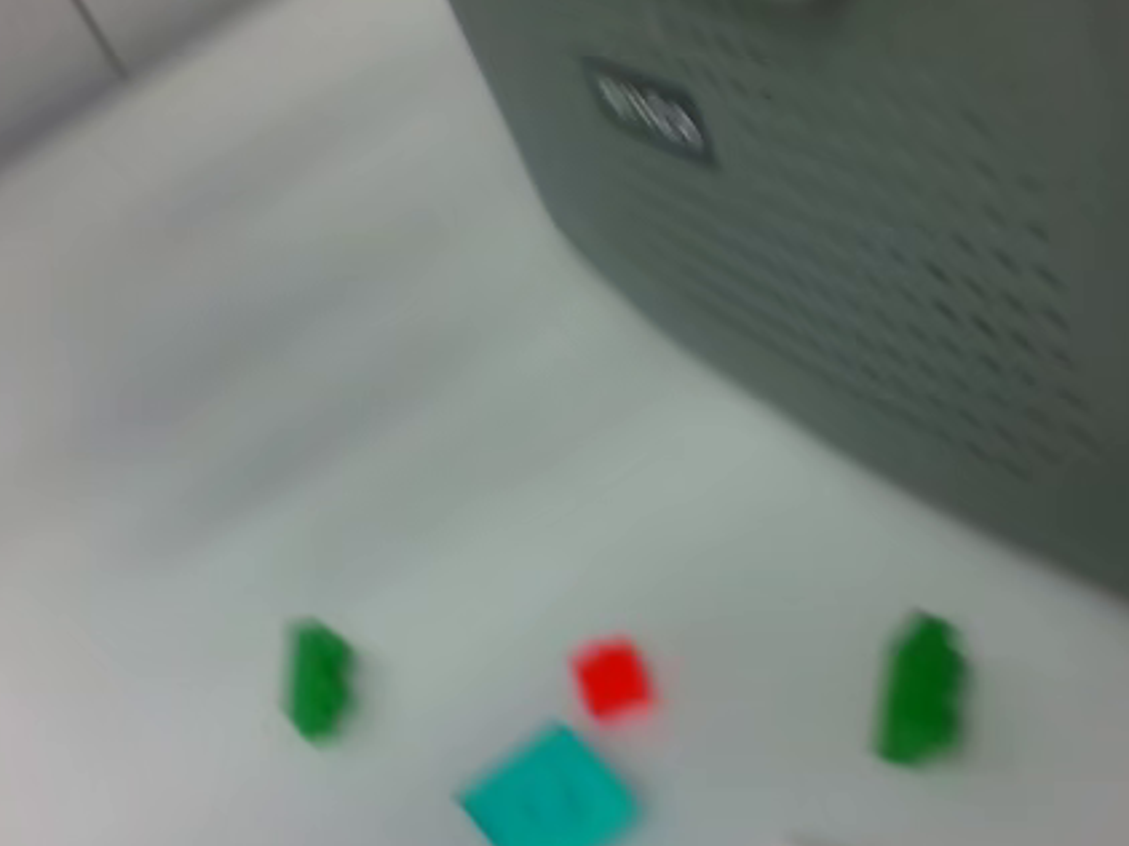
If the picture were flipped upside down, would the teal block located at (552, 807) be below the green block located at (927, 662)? No
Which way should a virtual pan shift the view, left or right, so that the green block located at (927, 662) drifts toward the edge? Left
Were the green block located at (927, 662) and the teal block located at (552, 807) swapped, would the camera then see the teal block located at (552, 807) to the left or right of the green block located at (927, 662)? Right
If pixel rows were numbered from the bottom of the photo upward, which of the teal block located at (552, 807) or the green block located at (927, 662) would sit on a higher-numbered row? The green block
